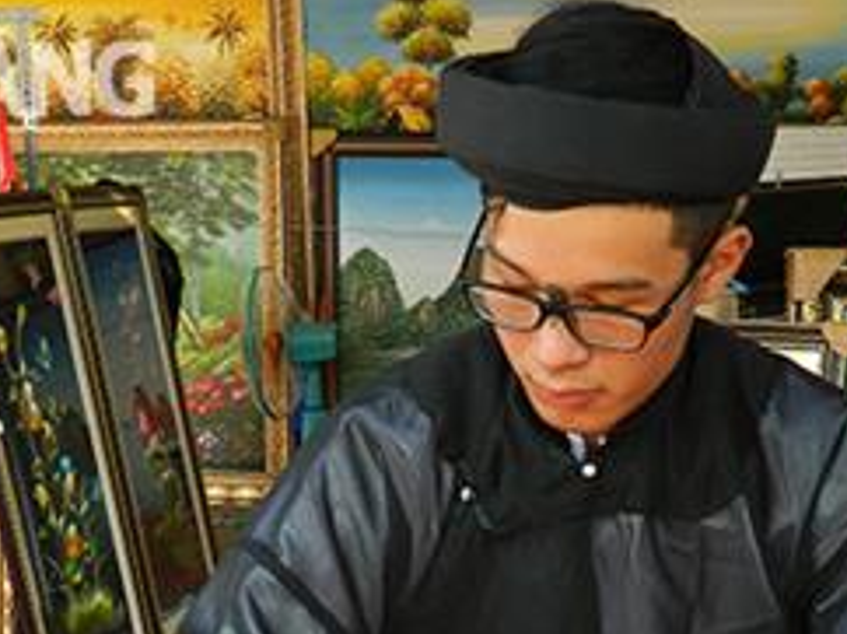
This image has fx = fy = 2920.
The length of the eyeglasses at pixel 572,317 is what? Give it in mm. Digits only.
135
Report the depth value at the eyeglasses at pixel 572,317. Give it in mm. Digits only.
1886
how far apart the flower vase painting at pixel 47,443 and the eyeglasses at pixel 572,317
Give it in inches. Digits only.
97.5
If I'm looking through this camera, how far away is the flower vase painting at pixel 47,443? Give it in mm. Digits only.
4238
